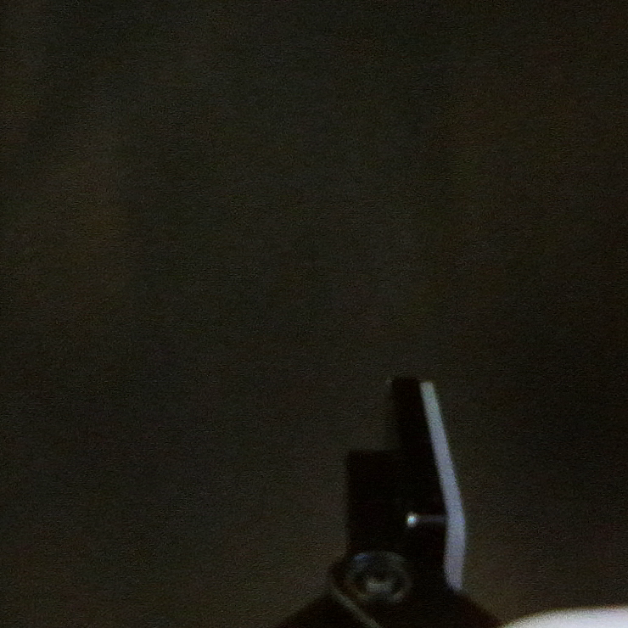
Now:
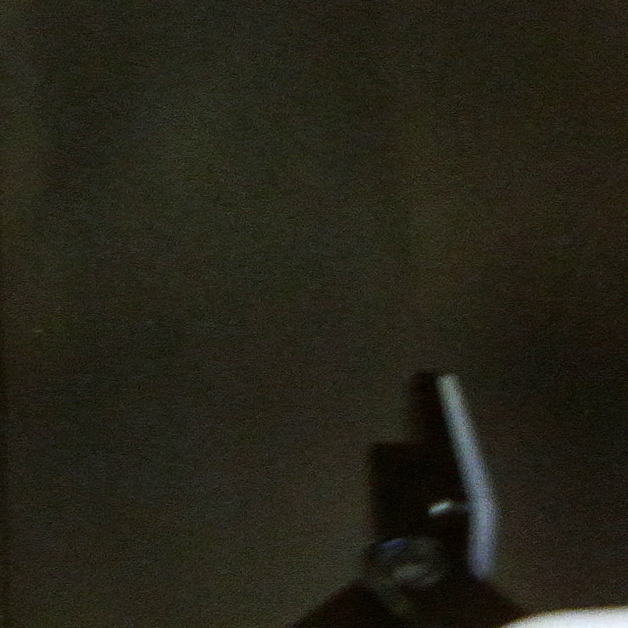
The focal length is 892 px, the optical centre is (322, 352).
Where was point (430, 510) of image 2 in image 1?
on the gripper
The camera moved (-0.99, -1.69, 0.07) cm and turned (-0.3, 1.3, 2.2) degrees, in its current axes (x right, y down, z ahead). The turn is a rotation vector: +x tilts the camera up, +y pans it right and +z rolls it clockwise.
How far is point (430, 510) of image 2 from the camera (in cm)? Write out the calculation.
In image 1: it moves with the camera, so can't triangulate
Estimated depth ≈ 11.9 cm
